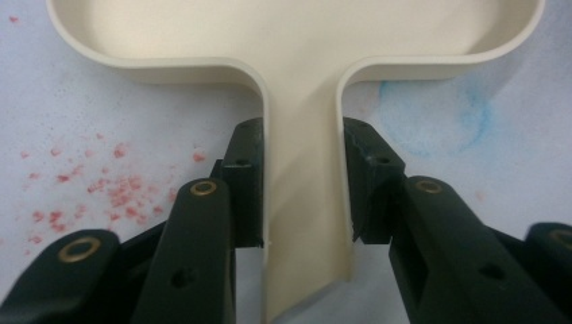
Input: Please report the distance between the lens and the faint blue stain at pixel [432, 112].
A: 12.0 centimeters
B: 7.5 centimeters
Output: A
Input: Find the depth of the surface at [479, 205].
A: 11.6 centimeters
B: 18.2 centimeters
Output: A
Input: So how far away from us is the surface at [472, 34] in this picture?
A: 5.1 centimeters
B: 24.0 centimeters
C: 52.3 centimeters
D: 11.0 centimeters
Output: D
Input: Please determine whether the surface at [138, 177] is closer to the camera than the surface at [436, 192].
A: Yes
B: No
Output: B
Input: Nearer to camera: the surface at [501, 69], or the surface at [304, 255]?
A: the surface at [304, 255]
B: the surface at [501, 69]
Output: A
